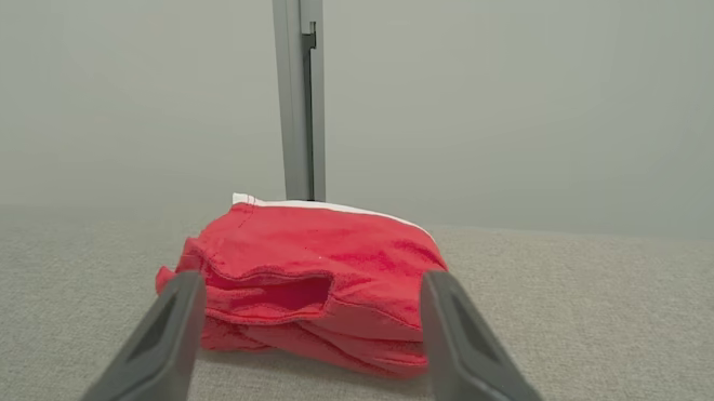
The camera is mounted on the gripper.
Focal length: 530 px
Tell me how far it is between the spot at x=333, y=379 and the spot at x=261, y=24. Measure in mm.
Answer: Roughly 608 millimeters.
Looking at this photo, is the spot at x=333, y=379 or the spot at x=487, y=277 farther from where the picture was taken?
Answer: The spot at x=487, y=277.
Depth of the spot at x=526, y=0 from the viewer? Measure in mm.
Answer: Roughly 708 millimeters.
In this picture, how far from the camera is the spot at x=663, y=109? Measure in mm.
Answer: Roughly 737 millimeters.
How far away from the viewer does the spot at x=700, y=157 sit? Measure in mm.
Answer: Roughly 753 millimeters.
